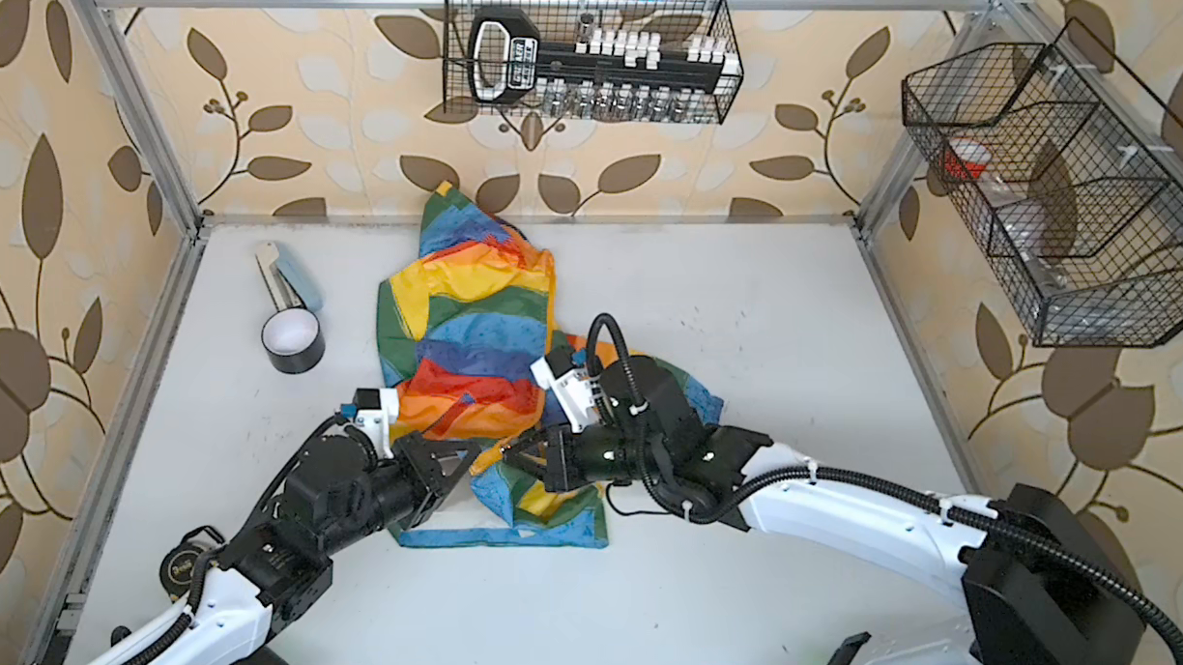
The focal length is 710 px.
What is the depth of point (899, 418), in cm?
99.2
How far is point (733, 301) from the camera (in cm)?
112.7
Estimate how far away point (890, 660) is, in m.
0.599
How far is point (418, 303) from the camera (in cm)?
109.1
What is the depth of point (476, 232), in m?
1.087
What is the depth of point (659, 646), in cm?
81.6
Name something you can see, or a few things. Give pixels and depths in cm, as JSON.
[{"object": "black tape roll", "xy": [292, 338], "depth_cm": 107.7}]
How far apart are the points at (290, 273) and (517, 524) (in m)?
0.555
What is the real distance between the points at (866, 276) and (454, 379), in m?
0.704
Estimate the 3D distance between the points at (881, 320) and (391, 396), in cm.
79.5
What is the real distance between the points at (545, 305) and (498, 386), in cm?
16.1
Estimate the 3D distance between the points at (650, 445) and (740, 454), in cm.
7.7
